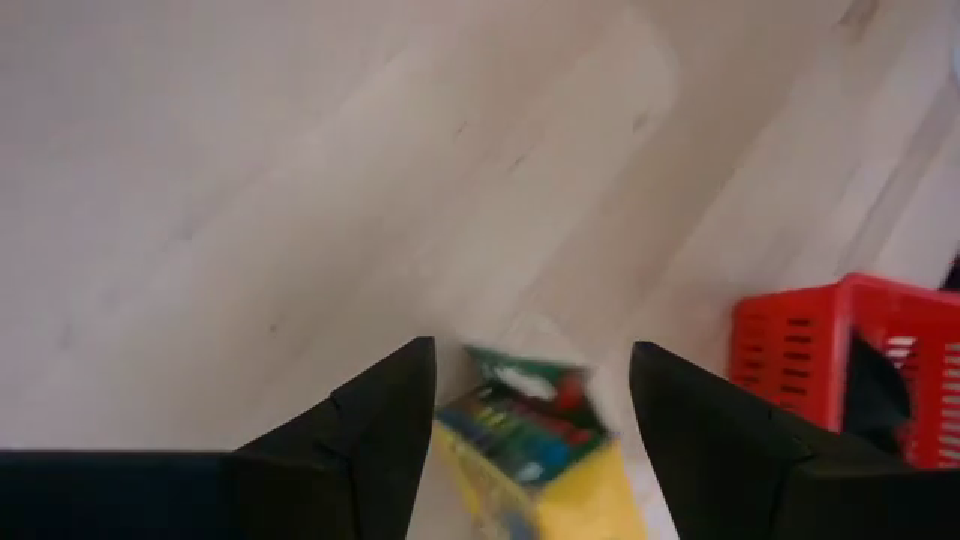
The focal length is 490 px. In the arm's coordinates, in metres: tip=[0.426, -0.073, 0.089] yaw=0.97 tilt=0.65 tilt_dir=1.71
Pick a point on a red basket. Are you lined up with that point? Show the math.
Red basket: at (791, 324)
Where the gripper would land, going straight down: (408, 343)
Error right in the picture: about 0.165 m
Error up in the picture: about 0.005 m
Picture right, in the arm's axes = (cos(yaw), sin(yaw)) = (cos(0.97), sin(0.97)) = (0.565, 0.825)
Picture up, in the arm's axes = (-sin(yaw), cos(yaw)) = (-0.825, 0.565)
Move = error right * picture right + error up * picture up = 0.165 * (0.565, 0.825) + 0.005 * (-0.825, 0.565) = (0.089, 0.139) m
Target = tip + move = (0.426, -0.073) + (0.089, 0.139) = (0.515, 0.066) m
Distance to move = sqrt(0.089^2 + 0.139^2) = 0.165 m
Lined up (within 0.02 m)? 0.165 >= 0.02, so no
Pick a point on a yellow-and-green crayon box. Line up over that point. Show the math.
Yellow-and-green crayon box: at (512, 411)
Where the gripper would land, going straight down: (408, 343)
Error right in the picture: about 0.021 m
Error up in the picture: about -0.020 m
Picture right, in the arm's axes = (cos(yaw), sin(yaw)) = (cos(0.97), sin(0.97)) = (0.565, 0.825)
Picture up, in the arm's axes = (-sin(yaw), cos(yaw)) = (-0.825, 0.565)
Move = error right * picture right + error up * picture up = 0.021 * (0.565, 0.825) + (-0.020) * (-0.825, 0.565) = (0.028, 0.006) m
Target = tip + move = (0.426, -0.073) + (0.028, 0.006) = (0.454, -0.067) m
Distance to move = sqrt(0.028^2 + 0.006^2) = 0.029 m
Lined up before moving (within 0.02 m)? 0.029 >= 0.02, so no
